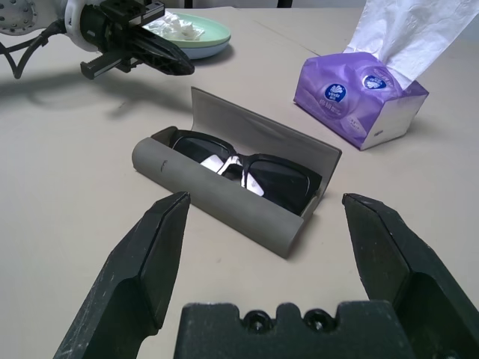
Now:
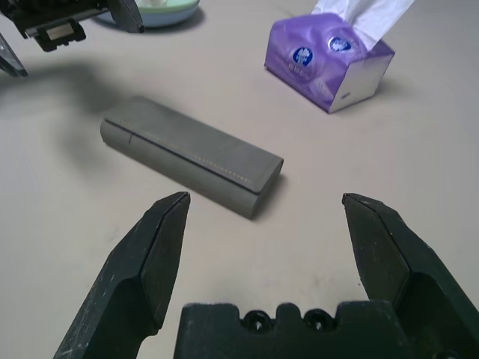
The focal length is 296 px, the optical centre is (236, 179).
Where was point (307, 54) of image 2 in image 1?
[340, 90]
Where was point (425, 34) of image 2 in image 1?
[451, 76]
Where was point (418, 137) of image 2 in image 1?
[456, 179]
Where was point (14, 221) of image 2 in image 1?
[40, 245]
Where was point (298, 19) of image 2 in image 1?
[330, 57]
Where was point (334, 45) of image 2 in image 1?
[368, 83]
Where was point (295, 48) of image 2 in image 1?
[327, 85]
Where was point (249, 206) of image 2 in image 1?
[285, 245]
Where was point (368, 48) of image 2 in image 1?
[403, 88]
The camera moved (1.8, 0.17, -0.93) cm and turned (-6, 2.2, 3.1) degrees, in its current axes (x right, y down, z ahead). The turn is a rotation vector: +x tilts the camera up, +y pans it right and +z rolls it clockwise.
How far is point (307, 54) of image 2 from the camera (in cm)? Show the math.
Match in image 1: (340, 90)
Lens distortion: small
Corrected for the turn = (340, 90) rotated by (6, -2.2, -3.1) degrees = (325, 51)
Parallax in x = 325 - 307 = 18 px
Pixels from centre = 325 - 236 = 89 px
Depth = (focal length · move right - pixels from centre · move ahead) / parallax = (296 · 1.8 - 89 · (-0.93)) / 18 = (532.8 - (-82.77)) / 18 = 615.57 / 18 = 34.2 cm
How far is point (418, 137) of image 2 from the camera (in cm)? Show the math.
Match in image 1: (456, 179)
Lens distortion: small
Corrected for the turn = (456, 179) rotated by (6, -2.2, -3.1) degrees = (439, 137)
Parallax in x = 439 - 418 = 21 px
Pixels from centre = 439 - 236 = 203 px
Depth = (focal length · move right - pixels from centre · move ahead) / parallax = (296 · 1.8 - 203 · (-0.93)) / 21 = (532.8 - (-188.79)) / 21 = 721.59 / 21 = 34.4 cm
